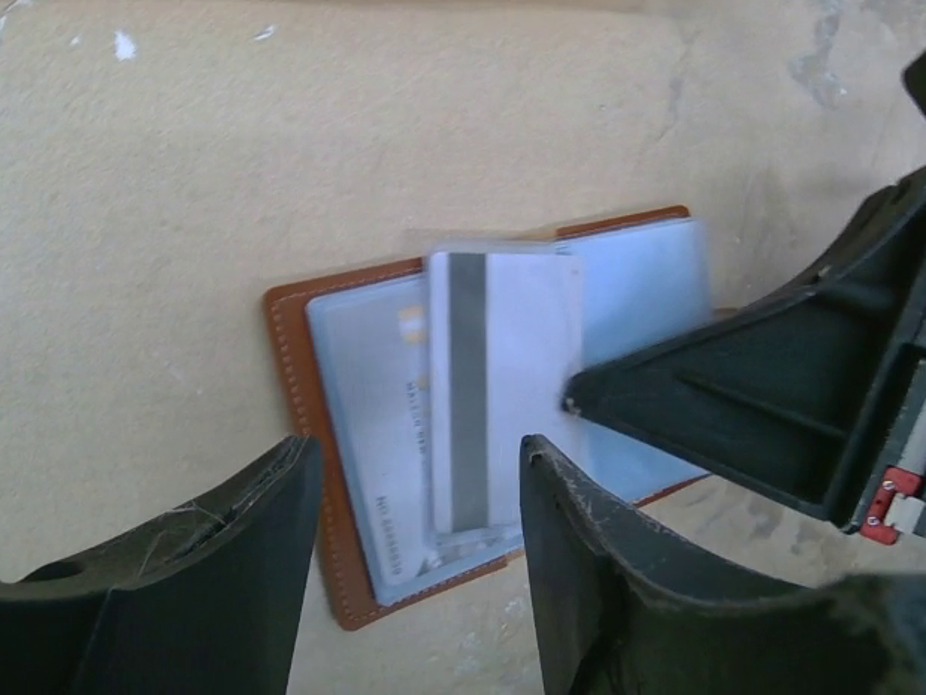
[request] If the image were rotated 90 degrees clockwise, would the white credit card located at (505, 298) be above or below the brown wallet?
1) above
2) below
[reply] 2
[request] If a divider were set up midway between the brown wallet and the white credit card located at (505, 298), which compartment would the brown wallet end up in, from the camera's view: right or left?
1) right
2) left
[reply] 2
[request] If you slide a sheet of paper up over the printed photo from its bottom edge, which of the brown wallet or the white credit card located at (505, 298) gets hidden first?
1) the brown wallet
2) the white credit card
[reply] 1
